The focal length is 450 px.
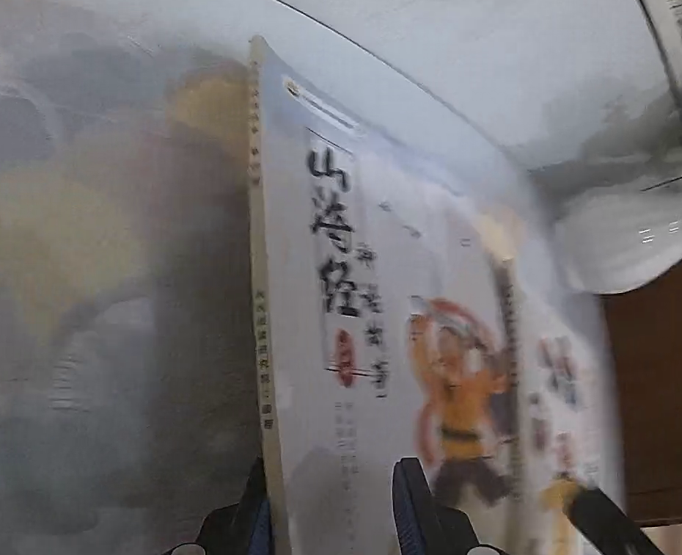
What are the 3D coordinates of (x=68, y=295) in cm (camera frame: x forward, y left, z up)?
(10.4, 7.2, -0.2)

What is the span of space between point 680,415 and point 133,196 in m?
0.505

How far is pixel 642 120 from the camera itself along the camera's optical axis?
338 mm

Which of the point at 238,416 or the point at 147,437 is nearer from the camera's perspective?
the point at 147,437

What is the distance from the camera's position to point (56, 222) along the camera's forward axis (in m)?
0.108

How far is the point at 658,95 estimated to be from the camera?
11.86 inches

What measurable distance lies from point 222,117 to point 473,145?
22.7 cm

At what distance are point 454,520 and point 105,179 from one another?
5.22 inches

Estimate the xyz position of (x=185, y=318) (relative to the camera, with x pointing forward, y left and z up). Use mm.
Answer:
(126, 46, -11)

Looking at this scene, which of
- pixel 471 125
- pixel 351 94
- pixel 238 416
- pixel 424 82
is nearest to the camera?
pixel 238 416

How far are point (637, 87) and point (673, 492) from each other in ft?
1.302

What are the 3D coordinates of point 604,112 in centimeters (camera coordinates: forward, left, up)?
(33.7, -23.3, 15.8)

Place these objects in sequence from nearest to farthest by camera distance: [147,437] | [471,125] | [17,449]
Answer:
[17,449], [147,437], [471,125]

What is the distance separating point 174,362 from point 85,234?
0.149 ft

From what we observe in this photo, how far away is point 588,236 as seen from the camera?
1.169ft

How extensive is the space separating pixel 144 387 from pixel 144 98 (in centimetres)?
10.1

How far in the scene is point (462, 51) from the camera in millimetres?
289

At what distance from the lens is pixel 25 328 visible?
0.093 metres

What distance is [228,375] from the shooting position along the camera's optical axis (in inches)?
5.12

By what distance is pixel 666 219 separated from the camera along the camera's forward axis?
316 millimetres

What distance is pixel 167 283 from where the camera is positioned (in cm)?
12.6

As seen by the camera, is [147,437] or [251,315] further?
[251,315]
